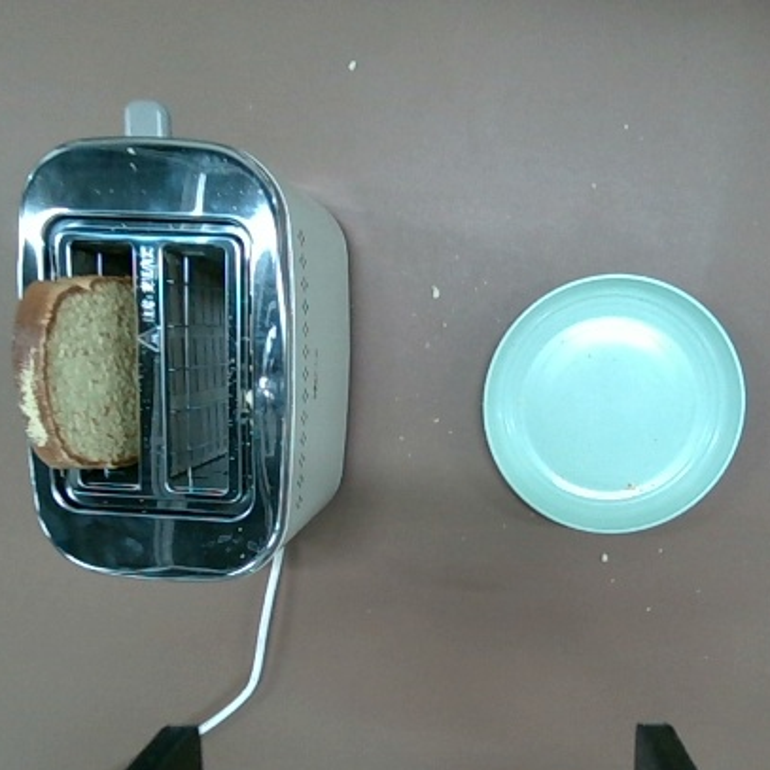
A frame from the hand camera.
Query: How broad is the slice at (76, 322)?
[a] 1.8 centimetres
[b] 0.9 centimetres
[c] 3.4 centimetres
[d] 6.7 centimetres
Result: d
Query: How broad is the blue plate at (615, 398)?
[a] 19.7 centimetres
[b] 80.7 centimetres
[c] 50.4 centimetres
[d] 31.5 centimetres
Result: a
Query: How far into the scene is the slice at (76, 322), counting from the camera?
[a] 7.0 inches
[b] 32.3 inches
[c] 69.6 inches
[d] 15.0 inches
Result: d
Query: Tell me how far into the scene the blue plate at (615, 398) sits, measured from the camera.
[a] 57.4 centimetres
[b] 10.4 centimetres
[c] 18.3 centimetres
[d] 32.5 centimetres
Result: a
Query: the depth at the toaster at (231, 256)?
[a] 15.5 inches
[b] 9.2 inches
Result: a
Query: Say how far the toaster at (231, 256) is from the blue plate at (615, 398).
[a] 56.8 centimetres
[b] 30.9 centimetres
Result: b
